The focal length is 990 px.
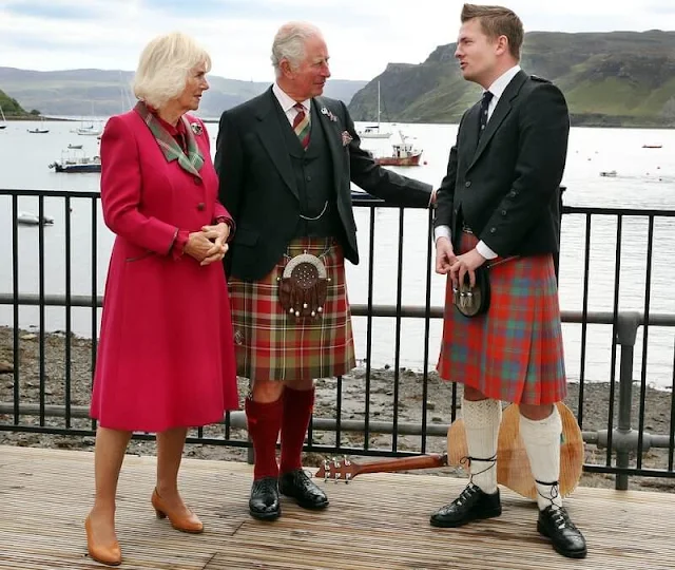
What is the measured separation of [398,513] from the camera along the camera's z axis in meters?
3.45

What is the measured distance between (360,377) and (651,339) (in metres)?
7.57

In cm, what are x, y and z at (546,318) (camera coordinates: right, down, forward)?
(65, 10, 309)

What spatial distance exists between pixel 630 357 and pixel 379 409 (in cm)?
571

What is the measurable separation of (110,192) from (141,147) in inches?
6.3

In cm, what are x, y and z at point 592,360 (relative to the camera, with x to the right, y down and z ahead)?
(375, 111, 1463)

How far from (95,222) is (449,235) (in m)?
1.37

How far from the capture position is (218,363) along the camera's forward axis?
3072mm

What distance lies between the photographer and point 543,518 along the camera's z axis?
3240 mm

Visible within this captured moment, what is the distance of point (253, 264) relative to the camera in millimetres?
3250

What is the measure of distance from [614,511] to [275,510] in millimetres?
1199

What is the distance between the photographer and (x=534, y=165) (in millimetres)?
2895

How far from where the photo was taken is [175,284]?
2.96 m

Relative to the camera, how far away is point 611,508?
3.54 m

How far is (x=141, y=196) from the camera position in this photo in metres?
2.90

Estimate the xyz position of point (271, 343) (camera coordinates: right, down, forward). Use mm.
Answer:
(-221, 196, 3328)

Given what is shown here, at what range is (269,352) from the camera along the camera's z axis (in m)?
3.33

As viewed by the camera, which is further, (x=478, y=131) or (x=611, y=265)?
(x=611, y=265)

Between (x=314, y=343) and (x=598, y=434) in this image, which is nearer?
(x=314, y=343)

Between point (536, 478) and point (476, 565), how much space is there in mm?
386

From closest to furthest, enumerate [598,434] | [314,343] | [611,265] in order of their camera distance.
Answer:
[314,343] < [598,434] < [611,265]

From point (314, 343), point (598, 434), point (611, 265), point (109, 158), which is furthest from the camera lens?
point (611, 265)
